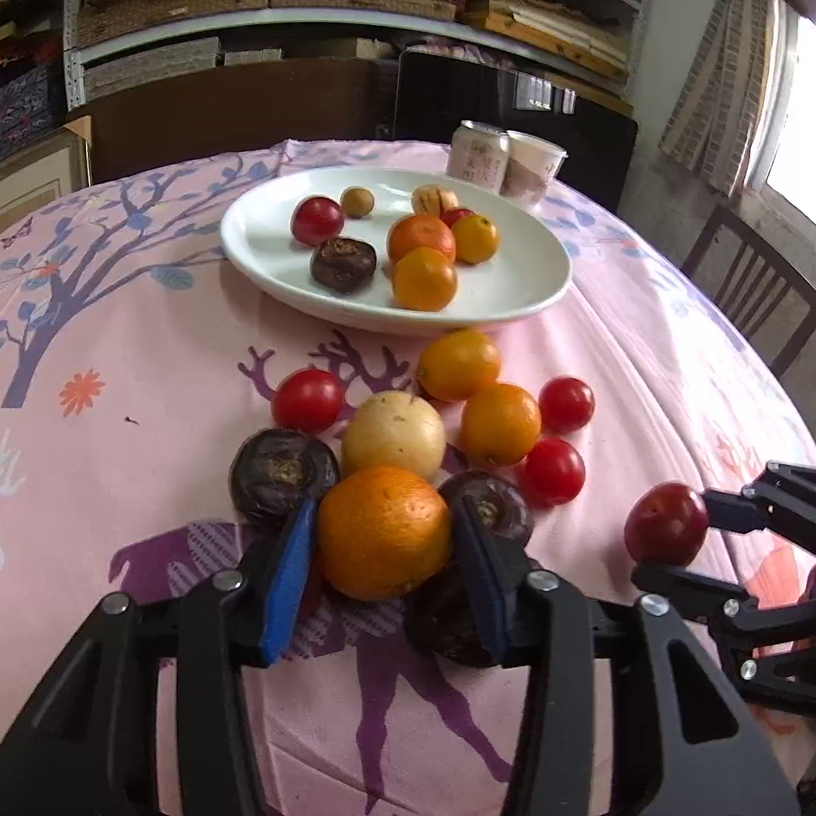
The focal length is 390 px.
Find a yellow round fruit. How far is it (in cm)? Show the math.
Location: (397, 429)
Edges: (346, 430), (445, 439)
Apparent size = √((445 − 346)² + (439 − 430)²) = 99 px
Physical size ≈ 3.8 cm
Depth = focal length × physical size / apparent size = 390 × 3.8 / 99 = 15.0 cm
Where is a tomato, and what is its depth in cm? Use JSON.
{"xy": [666, 525], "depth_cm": 11.9}
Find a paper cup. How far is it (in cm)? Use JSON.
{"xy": [533, 160], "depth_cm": 33.2}
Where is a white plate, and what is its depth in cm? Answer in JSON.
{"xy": [526, 276], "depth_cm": 26.0}
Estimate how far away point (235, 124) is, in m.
0.76
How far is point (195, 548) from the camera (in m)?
0.13
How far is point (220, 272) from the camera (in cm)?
24.4
